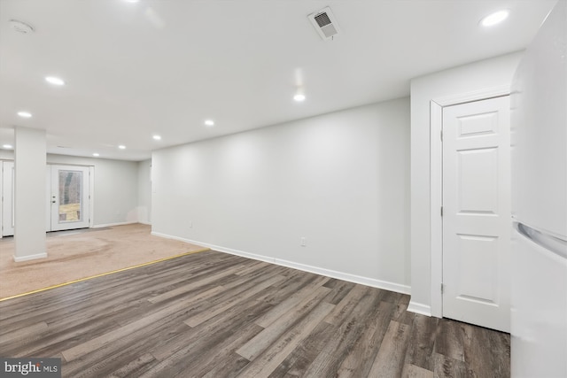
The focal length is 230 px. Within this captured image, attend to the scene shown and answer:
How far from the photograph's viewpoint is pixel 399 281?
9.53 ft

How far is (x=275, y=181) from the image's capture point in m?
4.09

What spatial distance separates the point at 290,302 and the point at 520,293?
2296 mm

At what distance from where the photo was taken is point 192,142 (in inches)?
219

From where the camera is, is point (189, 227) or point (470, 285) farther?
point (189, 227)

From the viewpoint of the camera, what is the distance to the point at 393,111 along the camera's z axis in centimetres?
296

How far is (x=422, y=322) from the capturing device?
222 cm

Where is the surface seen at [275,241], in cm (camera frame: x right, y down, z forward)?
(-15, 93, 408)

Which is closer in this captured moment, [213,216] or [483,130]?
[483,130]

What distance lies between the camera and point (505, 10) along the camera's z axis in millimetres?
1521

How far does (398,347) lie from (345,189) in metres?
1.94

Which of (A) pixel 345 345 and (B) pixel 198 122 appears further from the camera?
(B) pixel 198 122

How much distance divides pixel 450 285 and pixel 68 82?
4474 mm

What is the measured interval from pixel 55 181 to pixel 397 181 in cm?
949

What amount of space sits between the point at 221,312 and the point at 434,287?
220 cm

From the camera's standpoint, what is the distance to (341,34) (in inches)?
69.4

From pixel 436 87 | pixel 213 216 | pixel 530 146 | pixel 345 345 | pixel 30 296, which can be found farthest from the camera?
pixel 213 216

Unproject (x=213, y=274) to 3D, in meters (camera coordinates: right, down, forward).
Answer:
(-1.06, 1.32, 3.50)

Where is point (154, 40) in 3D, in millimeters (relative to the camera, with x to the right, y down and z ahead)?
(-1016, -1173, 1804)

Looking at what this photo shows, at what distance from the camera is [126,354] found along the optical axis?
179 cm

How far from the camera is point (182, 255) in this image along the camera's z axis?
4551 millimetres

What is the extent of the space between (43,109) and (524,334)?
198 inches

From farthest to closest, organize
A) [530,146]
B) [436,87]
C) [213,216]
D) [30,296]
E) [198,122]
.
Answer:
[213,216]
[198,122]
[30,296]
[436,87]
[530,146]
